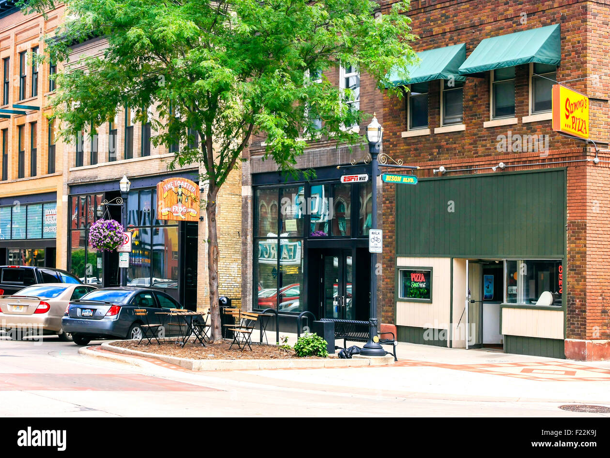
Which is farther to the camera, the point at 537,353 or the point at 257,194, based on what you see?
the point at 257,194

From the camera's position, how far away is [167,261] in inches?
1119

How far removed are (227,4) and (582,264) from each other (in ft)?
33.0

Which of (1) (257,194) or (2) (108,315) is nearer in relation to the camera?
(2) (108,315)

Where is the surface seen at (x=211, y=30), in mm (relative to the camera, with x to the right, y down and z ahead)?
(-2164, -4578, 17321)

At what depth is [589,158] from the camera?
16735mm

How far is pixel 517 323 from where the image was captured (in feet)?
59.1

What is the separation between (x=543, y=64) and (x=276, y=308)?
11135mm

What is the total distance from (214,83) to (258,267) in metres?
10.3

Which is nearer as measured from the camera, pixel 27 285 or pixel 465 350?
pixel 465 350

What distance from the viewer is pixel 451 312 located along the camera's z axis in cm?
1936

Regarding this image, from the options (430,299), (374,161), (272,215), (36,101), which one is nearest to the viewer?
(374,161)

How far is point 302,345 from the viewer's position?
15967mm

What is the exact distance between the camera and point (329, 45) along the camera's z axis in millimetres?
17283

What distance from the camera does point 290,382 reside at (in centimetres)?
1318

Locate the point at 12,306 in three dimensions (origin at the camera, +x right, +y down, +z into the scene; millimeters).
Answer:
(-7442, 1960, 19143)

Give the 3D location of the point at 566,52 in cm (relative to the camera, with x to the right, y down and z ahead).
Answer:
(599, -402, 1716)

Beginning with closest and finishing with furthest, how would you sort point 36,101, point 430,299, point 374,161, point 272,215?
point 374,161
point 430,299
point 272,215
point 36,101

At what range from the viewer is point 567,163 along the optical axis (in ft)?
56.0

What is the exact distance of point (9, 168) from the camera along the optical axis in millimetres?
39605

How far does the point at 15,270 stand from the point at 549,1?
679 inches

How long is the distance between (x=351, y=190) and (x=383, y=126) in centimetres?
211

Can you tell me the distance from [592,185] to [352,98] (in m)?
5.96
